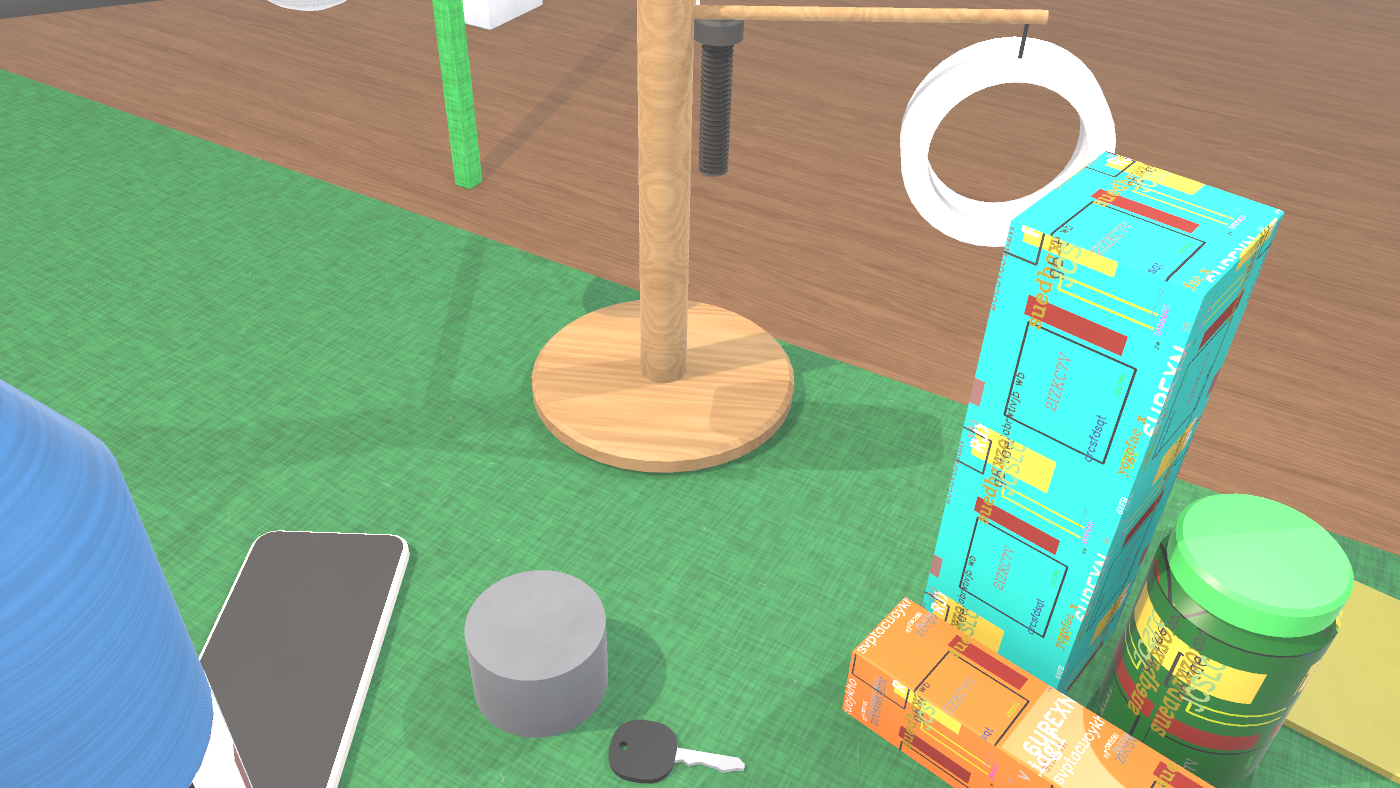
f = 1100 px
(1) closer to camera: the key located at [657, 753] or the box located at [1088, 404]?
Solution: The box.
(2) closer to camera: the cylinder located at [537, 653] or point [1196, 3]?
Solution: The cylinder located at [537, 653].
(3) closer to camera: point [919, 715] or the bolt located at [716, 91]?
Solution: Point [919, 715].
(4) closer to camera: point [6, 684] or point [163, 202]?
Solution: Point [6, 684].
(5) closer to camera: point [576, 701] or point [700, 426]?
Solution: Point [576, 701].
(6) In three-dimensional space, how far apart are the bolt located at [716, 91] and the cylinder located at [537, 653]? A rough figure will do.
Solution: Roughly 0.38 m.
